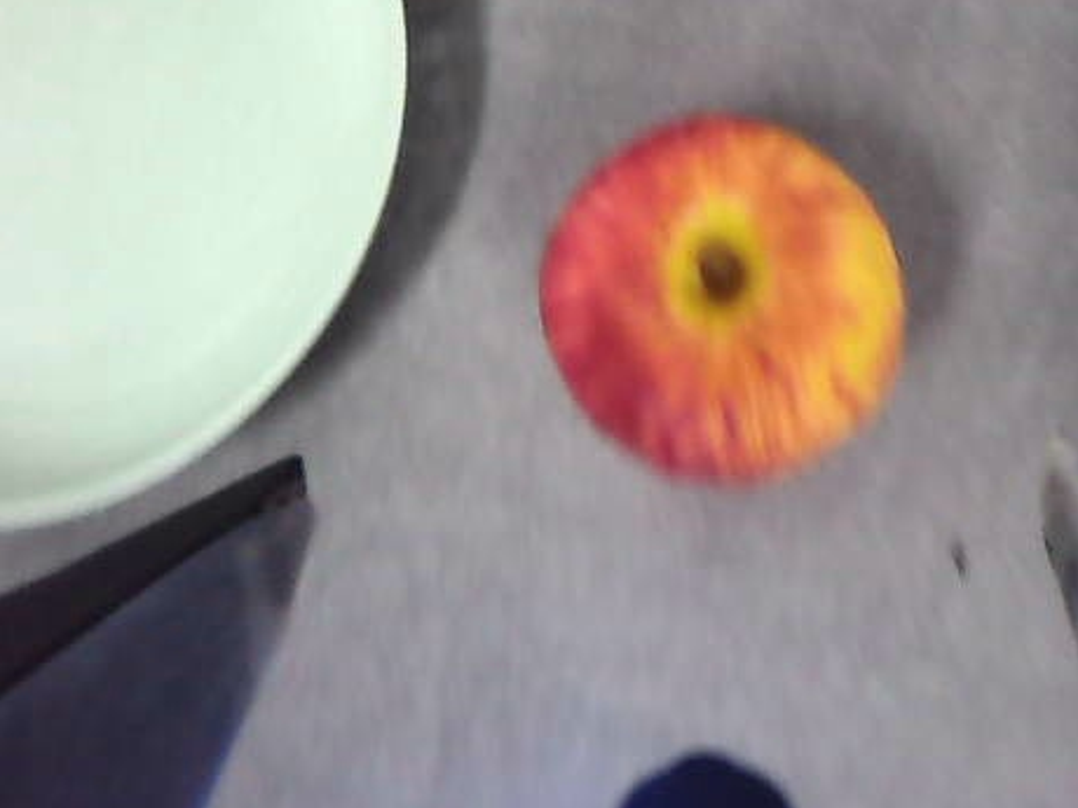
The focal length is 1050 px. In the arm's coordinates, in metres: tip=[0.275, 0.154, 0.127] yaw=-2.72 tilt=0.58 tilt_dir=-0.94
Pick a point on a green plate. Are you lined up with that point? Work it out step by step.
Green plate: at (134, 125)
Going straight down, the gripper lands at: (730, 492)
Offset right in the image ≈ -0.161 m
Offset up in the image ≈ 0.093 m
Image right, in the arm's axes = (cos(yaw), sin(yaw)) = (cos(-2.72), sin(-2.72)) = (-0.912, -0.409)
Image up, in the arm's axes = (-sin(yaw), cos(yaw)) = (0.409, -0.912)
Move = offset right * image right + offset up * image up = -0.161 * (-0.912, -0.409) + 0.093 * (0.409, -0.912) = (0.185, -0.019) m
New position = tip + move = (0.275, 0.154) + (0.185, -0.019) = (0.460, 0.135) m
Distance to move = sqrt(0.185^2 + (-0.019)^2) = 0.186 m
Lined up (within 0.02 m)? 0.186 >= 0.02, so no
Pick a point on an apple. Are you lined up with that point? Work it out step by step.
Apple: at (722, 296)
Going straight down, the gripper lands at: (730, 492)
Offset right in the image ≈ -0.001 m
Offset up in the image ≈ 0.035 m
Image right, in the arm's axes = (cos(yaw), sin(yaw)) = (cos(-2.72), sin(-2.72)) = (-0.912, -0.409)
Image up, in the arm's axes = (-sin(yaw), cos(yaw)) = (0.409, -0.912)
Move = offset right * image right + offset up * image up = -0.001 * (-0.912, -0.409) + 0.035 * (0.409, -0.912) = (0.015, -0.032) m
New position = tip + move = (0.275, 0.154) + (0.015, -0.032) = (0.290, 0.122) m
Distance to move = sqrt(0.015^2 + (-0.032)^2) = 0.035 m
Lined up (within 0.02 m)? 0.035 >= 0.02, so no
